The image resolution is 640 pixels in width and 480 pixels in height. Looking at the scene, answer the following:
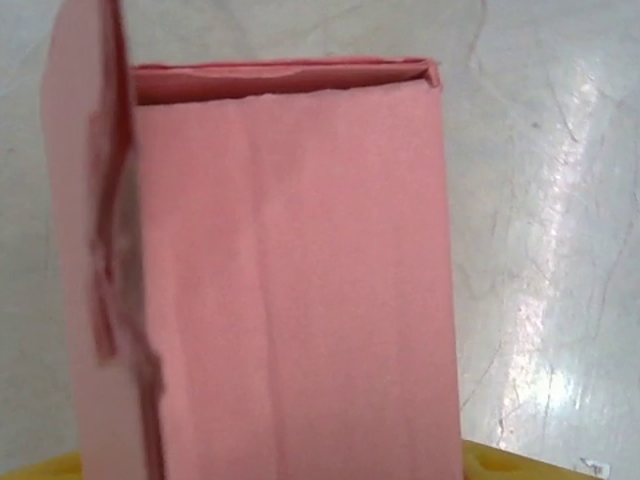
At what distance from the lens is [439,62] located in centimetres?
17.0

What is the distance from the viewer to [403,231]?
63 mm

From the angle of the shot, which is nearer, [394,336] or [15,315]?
[394,336]

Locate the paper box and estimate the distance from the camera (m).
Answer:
[287,324], 0.059 m

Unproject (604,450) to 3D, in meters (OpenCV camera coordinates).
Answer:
(0.095, 0.071, 0.178)

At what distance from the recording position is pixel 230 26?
6.42 inches

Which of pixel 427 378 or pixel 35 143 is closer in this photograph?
pixel 427 378

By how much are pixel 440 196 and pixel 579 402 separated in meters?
0.146

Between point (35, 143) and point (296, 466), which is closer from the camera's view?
point (296, 466)

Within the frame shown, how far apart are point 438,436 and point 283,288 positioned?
0.027 m

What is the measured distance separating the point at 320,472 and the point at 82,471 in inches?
1.48

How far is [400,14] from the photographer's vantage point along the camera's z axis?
169 mm

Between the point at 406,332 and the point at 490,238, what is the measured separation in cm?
11.9

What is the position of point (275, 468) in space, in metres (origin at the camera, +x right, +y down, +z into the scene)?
(-0.005, 0.026, 0.059)

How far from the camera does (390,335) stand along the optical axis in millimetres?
62

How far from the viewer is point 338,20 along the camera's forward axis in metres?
0.167

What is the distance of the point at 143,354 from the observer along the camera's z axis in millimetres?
55

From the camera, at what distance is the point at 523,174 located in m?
0.173
